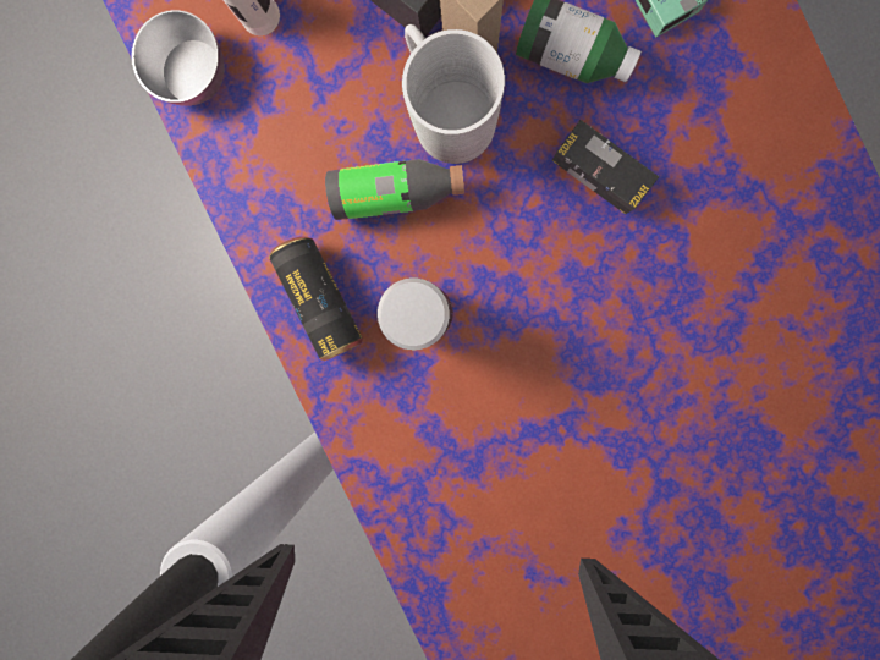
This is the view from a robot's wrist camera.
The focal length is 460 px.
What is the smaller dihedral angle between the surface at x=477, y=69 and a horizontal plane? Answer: 89 degrees
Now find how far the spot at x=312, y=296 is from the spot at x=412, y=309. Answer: 136 millimeters
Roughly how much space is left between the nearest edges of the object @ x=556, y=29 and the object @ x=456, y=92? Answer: 43 millimeters
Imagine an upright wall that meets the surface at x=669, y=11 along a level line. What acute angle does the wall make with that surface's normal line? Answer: 0 degrees
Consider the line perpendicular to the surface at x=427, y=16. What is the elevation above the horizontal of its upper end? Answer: 0 degrees
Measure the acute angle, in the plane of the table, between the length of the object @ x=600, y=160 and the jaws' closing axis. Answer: 34 degrees
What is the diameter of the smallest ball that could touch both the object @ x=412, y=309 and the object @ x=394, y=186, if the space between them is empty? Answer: 81 millimeters
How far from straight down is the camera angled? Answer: 4 degrees
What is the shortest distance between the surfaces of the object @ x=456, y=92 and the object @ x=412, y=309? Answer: 139 millimeters
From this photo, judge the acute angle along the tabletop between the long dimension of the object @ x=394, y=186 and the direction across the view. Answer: 6 degrees
